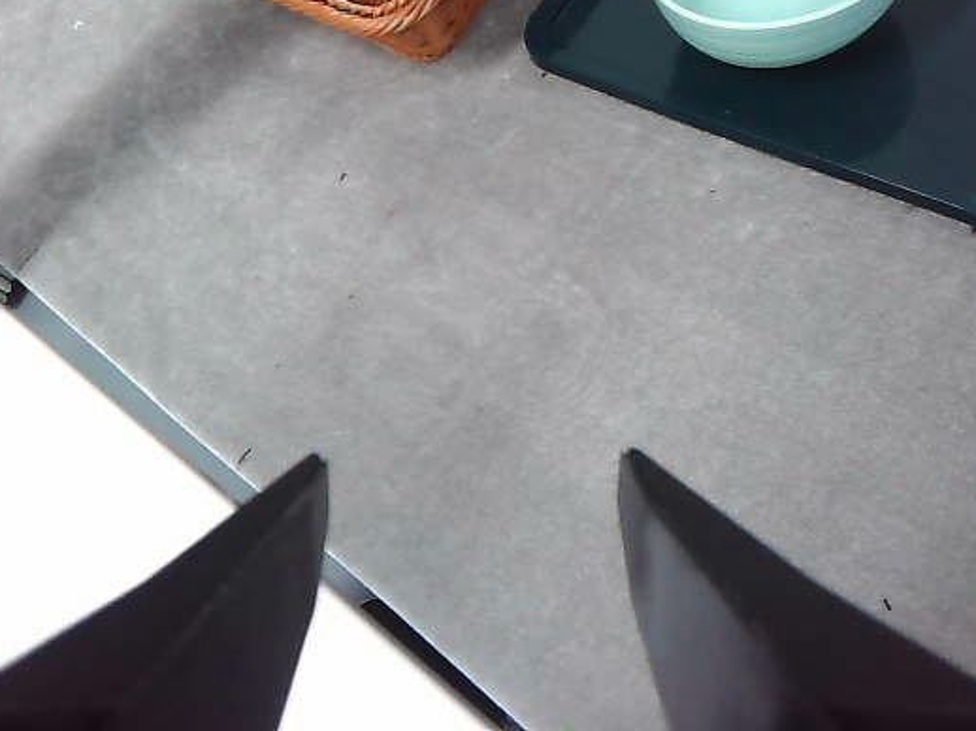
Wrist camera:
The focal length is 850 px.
> Tell me the end-effector-frame translation to the black tray at pixel 933,113. Use centimetres. Leave out the unit. Positive means right and up and forward.
(19.6, 0.6, 25.8)
